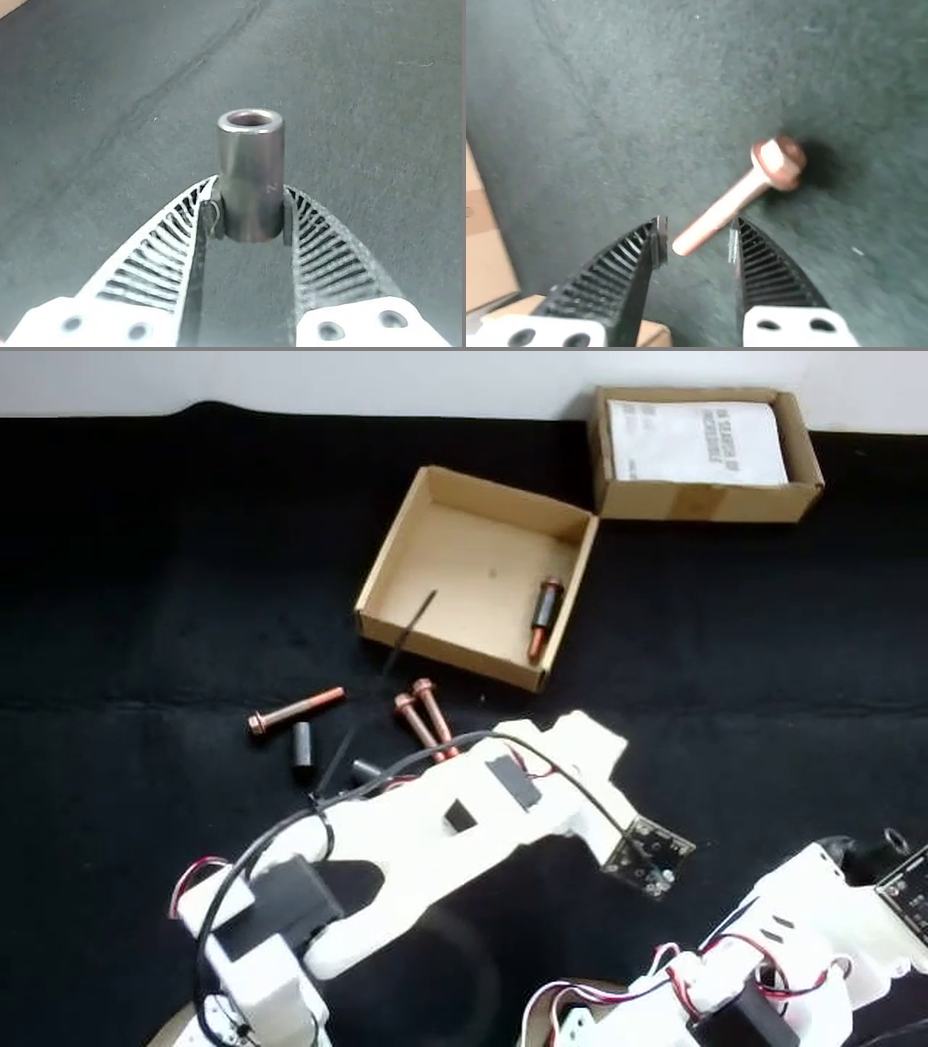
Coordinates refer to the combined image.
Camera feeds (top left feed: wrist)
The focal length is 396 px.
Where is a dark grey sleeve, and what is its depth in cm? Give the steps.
Location: (251, 156)
Endpoints: (250, 109), (250, 242)
Apparent size = 242 - 109 = 133 px
Actual size ≈ 4.1 cm
Depth = focal length × actual size / apparent size = 396 × 4.1 / 133 = 12.2 cm
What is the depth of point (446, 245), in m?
0.237
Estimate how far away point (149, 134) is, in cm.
29.5
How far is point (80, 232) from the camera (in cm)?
25.5
